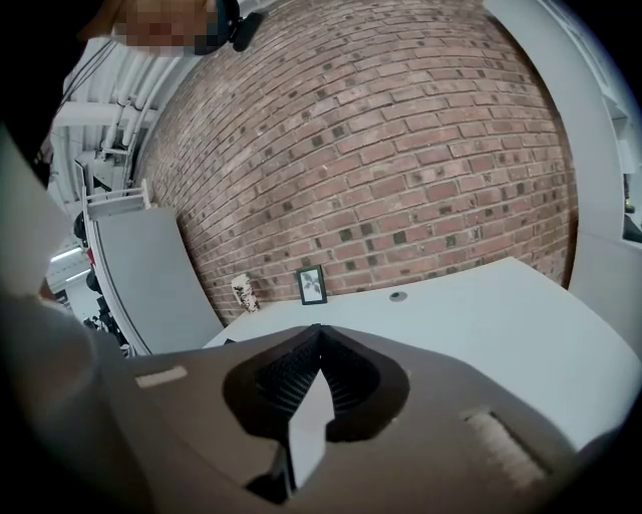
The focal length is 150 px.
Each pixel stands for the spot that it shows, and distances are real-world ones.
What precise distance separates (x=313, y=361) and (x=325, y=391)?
249 mm

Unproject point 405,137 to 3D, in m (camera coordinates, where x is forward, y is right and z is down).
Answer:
(0.373, 0.268, -0.365)

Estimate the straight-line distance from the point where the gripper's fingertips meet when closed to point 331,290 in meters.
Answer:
0.527

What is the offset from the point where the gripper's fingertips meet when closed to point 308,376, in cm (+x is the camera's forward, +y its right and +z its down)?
(-2.0, -0.1, 3.2)

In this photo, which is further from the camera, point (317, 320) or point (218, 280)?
point (218, 280)

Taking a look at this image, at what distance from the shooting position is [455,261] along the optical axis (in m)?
0.434

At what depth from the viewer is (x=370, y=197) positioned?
468 mm

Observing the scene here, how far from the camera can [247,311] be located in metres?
0.722

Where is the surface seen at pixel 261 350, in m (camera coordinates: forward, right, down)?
(0.067, -0.030, 0.050)

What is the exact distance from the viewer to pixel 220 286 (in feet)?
2.871

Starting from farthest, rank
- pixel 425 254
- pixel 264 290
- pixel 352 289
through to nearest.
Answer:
pixel 264 290, pixel 352 289, pixel 425 254

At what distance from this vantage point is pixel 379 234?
0.495 m

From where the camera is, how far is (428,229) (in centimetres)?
43.9

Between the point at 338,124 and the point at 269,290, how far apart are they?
763mm

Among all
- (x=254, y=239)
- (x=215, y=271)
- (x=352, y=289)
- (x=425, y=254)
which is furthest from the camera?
(x=215, y=271)

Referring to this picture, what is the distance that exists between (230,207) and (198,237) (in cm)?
39.2

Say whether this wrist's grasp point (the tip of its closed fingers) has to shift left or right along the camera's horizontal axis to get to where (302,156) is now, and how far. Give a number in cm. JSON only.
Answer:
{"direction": "left", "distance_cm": 5.7}

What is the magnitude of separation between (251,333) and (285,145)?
729 mm

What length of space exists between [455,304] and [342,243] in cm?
40.2

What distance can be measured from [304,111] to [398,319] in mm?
742

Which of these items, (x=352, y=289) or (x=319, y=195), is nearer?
(x=319, y=195)

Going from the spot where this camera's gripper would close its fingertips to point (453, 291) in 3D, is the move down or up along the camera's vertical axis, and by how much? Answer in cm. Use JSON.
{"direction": "down", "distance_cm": 6.1}

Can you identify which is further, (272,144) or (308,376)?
(272,144)

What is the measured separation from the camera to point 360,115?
390mm

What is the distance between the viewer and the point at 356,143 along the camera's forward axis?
16.74 inches

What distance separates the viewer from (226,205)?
2.162 ft

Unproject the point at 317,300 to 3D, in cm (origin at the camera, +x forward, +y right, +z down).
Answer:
(58.6, -1.2, 18.9)
